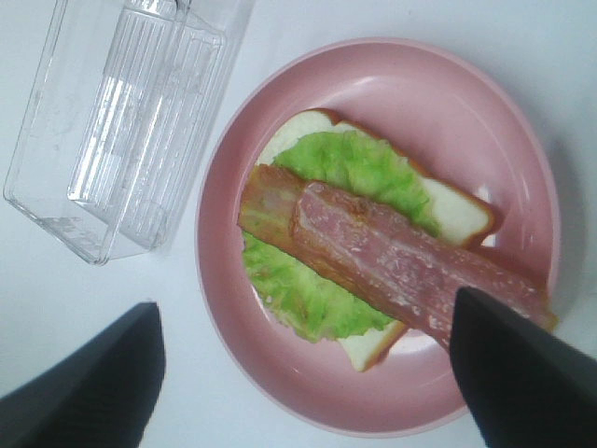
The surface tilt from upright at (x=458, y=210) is 83°.
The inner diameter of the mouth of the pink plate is 7.8 inches.
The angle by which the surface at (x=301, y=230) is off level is 4°.
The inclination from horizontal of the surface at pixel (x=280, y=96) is 56°.
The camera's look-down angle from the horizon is 60°.
